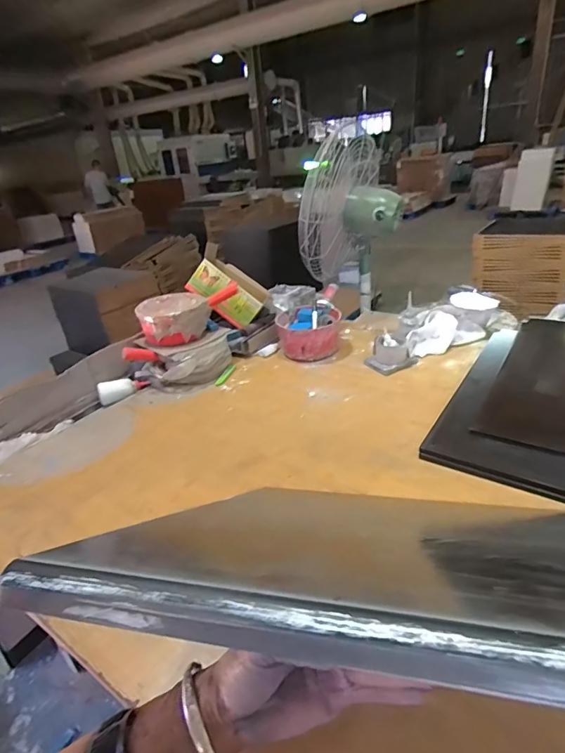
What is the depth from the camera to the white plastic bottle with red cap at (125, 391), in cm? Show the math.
Edges: (98, 396), (150, 384)
Real size across the view ≈ 15.7 cm
Size in pixels = √((150 - 98)² + (396 - 384)²) = 53 px
Focal length ≈ 440 px
Depth = focal length × real size / size in pixels = 440 × 15.7 / 53 = 130.3 cm
